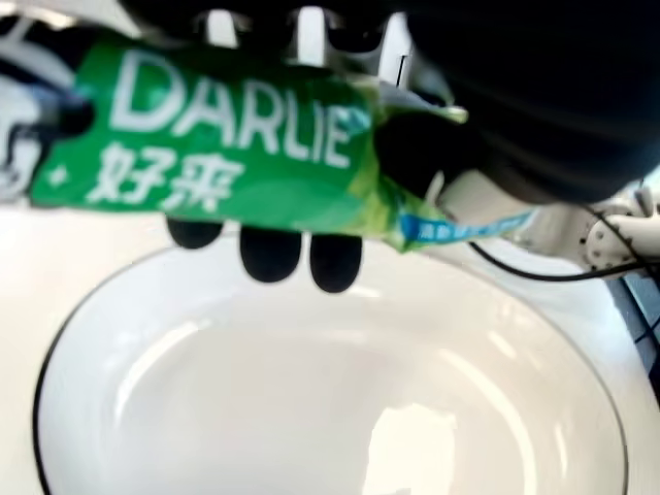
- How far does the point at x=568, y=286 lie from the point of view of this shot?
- 30.4 centimeters.
